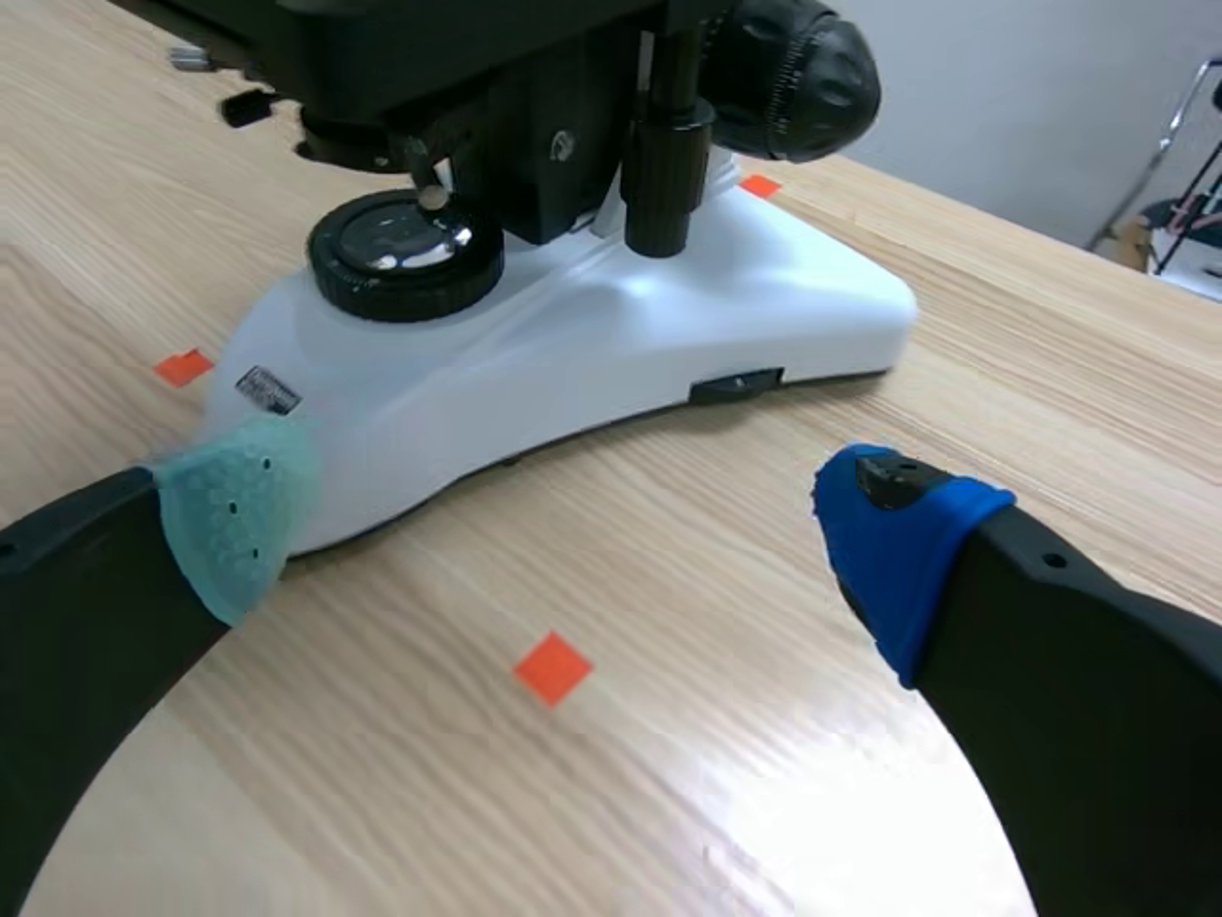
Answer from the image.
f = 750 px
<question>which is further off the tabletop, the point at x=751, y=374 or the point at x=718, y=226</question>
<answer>The point at x=718, y=226</answer>
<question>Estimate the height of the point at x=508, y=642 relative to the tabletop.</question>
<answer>Roughly 0.0 cm</answer>
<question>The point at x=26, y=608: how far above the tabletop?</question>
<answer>Roughly 15.6 cm</answer>
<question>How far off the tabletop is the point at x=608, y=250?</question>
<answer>Roughly 6.8 cm</answer>
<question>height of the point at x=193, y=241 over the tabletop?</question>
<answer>Roughly 0.0 cm</answer>
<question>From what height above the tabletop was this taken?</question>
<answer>Roughly 22.9 cm</answer>
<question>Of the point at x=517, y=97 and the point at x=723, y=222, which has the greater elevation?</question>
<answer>The point at x=517, y=97</answer>
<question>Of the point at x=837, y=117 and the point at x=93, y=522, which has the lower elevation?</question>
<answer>The point at x=837, y=117</answer>
